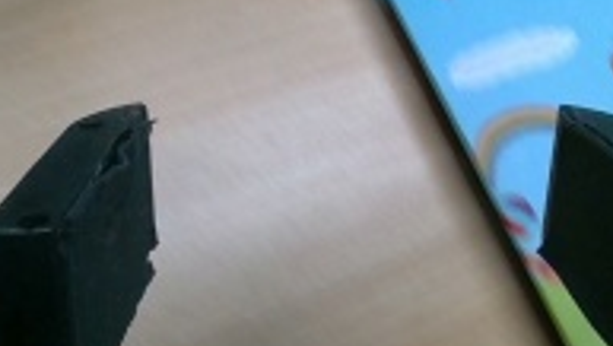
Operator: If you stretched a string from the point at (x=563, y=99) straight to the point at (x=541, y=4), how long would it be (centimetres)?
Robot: about 2.7 cm
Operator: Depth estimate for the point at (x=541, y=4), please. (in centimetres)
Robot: about 16.9 cm
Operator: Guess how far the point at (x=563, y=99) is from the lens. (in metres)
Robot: about 0.158 m
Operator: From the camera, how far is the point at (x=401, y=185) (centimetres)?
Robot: about 15.9 cm
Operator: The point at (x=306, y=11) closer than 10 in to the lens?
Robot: yes
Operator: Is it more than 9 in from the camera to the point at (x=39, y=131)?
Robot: no
